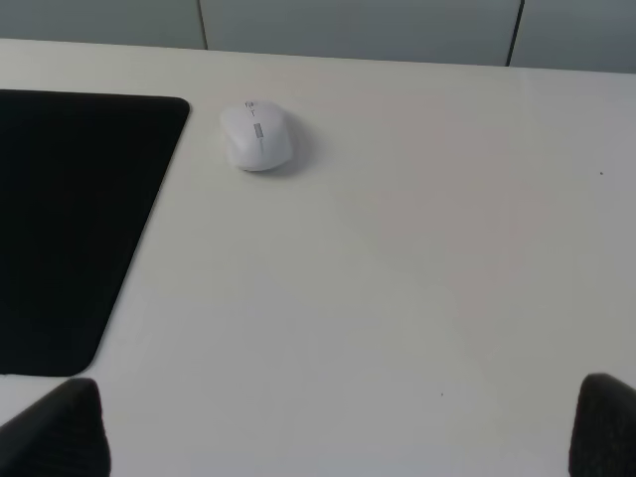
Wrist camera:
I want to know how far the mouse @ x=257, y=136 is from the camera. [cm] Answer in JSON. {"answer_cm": 52.8}
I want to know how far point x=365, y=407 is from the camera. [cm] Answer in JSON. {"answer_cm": 39.4}
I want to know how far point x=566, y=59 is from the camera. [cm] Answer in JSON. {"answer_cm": 70.7}
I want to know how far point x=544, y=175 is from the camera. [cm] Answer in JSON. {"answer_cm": 53.6}
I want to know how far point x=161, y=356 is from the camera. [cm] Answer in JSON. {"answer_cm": 41.8}
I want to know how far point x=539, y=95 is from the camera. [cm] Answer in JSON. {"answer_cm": 61.1}
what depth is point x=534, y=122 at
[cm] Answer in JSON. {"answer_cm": 58.3}
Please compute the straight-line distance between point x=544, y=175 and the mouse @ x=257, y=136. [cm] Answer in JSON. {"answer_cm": 25.3}
